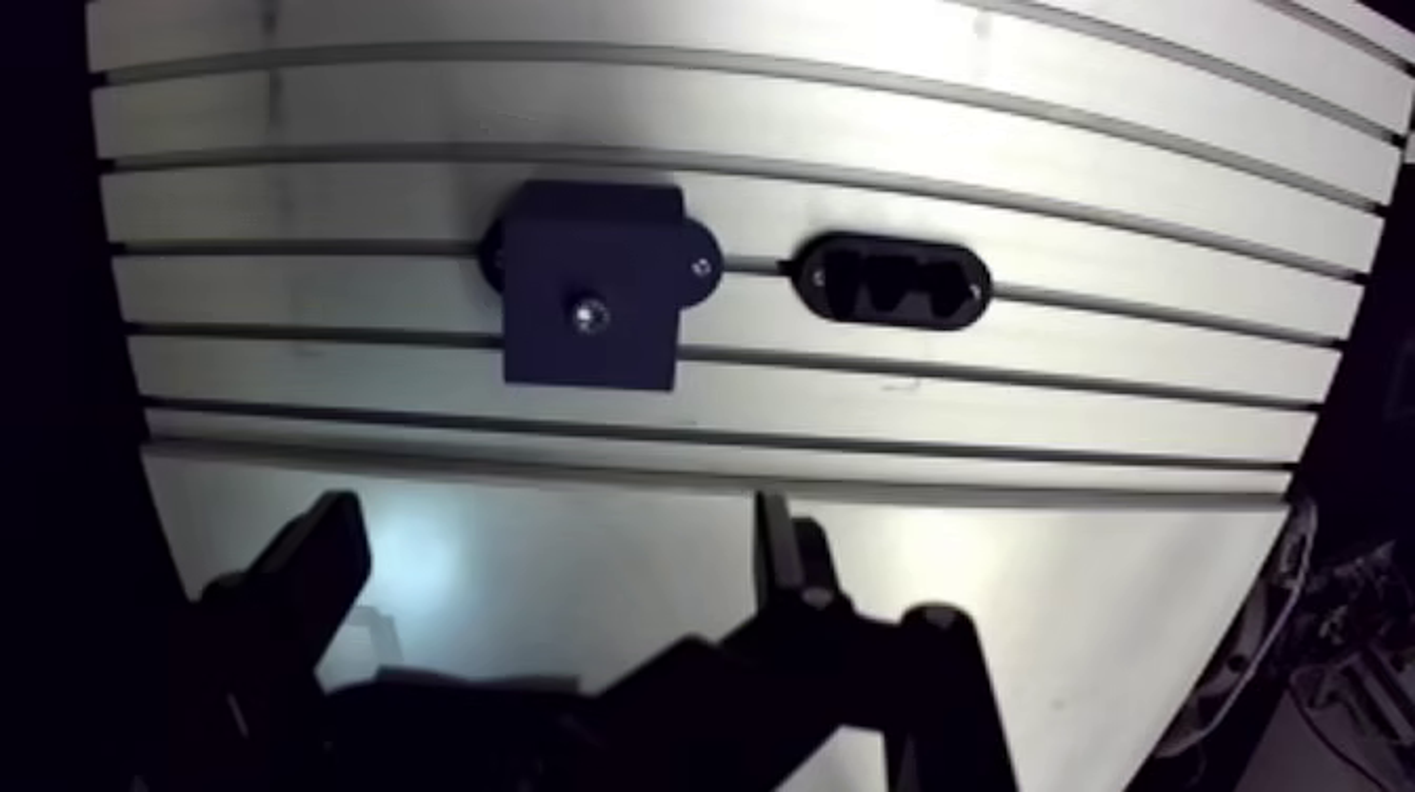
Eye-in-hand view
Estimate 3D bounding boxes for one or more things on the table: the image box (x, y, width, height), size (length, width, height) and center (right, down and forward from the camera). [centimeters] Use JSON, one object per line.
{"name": "black oval plastic holder", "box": [788, 234, 206, 97], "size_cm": [10.5, 4.1, 3.7], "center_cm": [9.4, -5.3, 38.7]}

